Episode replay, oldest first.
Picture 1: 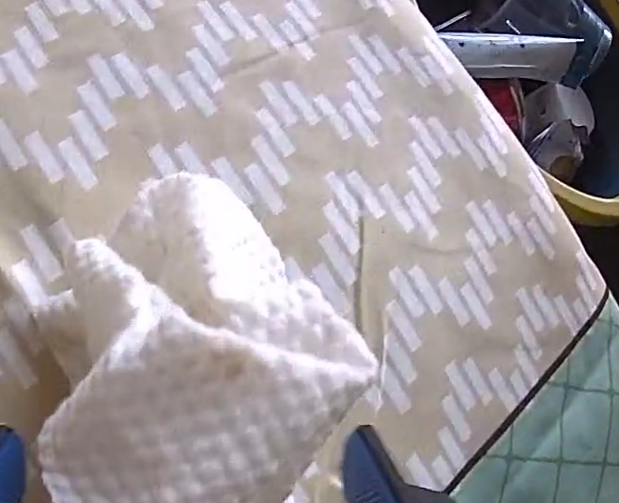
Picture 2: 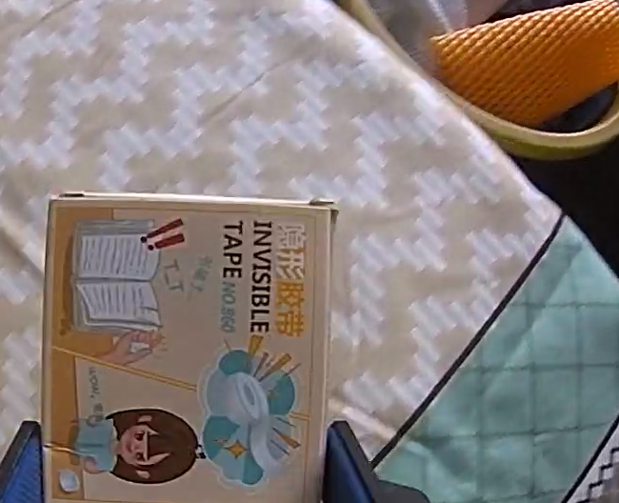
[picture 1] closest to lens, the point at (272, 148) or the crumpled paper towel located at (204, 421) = The crumpled paper towel located at (204, 421)
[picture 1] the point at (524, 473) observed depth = 7 inches
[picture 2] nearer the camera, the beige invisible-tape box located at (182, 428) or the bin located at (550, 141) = The beige invisible-tape box
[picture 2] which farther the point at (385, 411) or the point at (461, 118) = The point at (461, 118)
